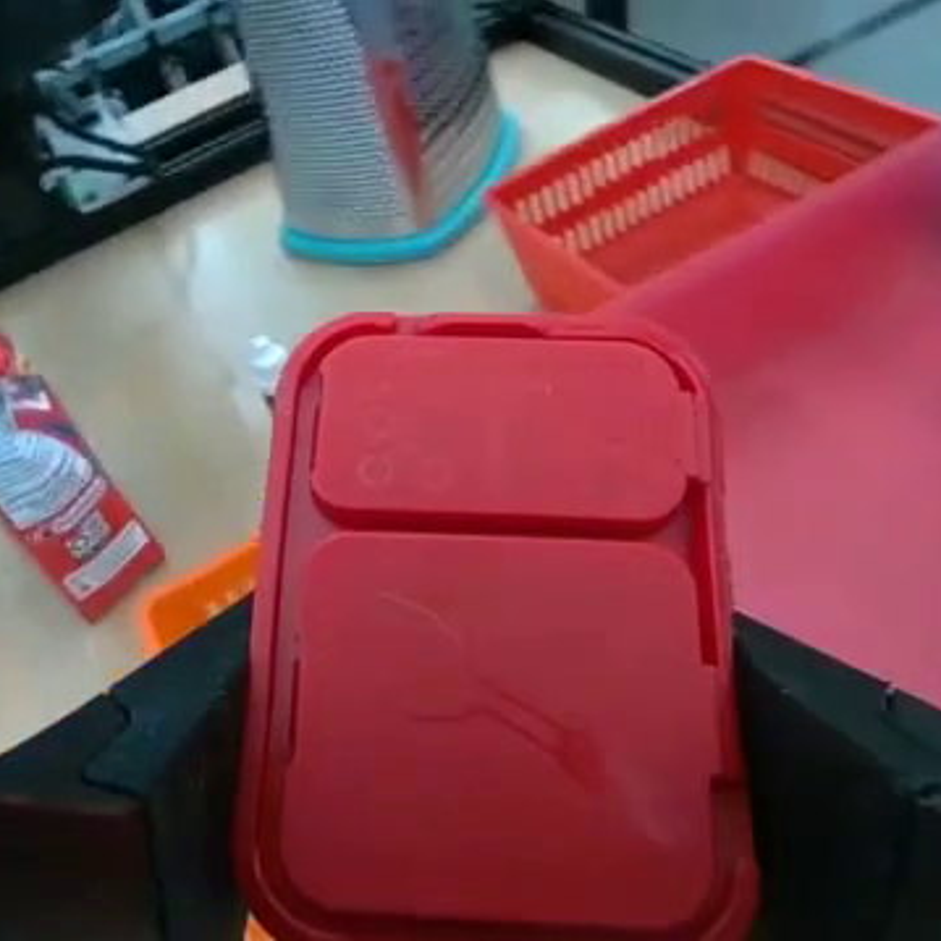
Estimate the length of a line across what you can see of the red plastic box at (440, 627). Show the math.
Real span ~ 4.7 cm
Opposite edges: (255, 627), (729, 627)
Span in the image = 729 - 255 = 474 px
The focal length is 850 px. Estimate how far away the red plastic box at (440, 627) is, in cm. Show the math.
Distance from the camera = focal length * real span / span in the image = 850 * 4.7 / 474 = 8.4 cm
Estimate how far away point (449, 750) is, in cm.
7.8
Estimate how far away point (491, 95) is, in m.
0.472
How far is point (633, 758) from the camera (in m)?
0.078
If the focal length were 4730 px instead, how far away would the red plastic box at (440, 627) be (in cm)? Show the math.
Distance from the camera = focal length * real span / span in the image = 4730 * 4.7 / 474 = 46.9 cm
